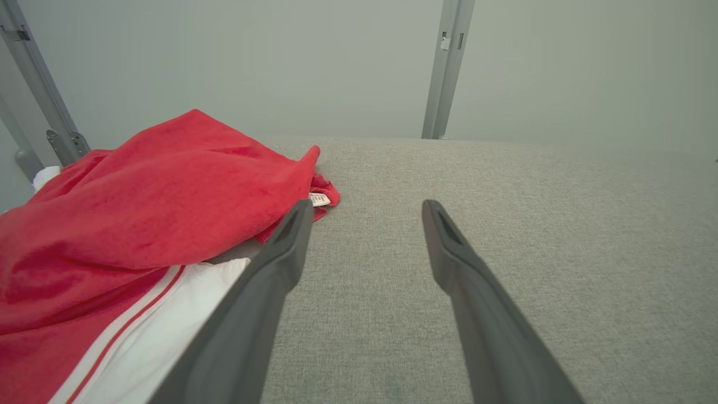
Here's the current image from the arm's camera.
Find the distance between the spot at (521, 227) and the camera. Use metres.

Around 0.261 metres.

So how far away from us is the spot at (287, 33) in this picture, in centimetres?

Around 62.1 centimetres.

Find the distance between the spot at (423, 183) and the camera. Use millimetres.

Around 319 millimetres.

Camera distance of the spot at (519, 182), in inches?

Around 12.9 inches.

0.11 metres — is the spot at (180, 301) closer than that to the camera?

No.

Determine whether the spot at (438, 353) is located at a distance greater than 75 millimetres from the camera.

Yes.

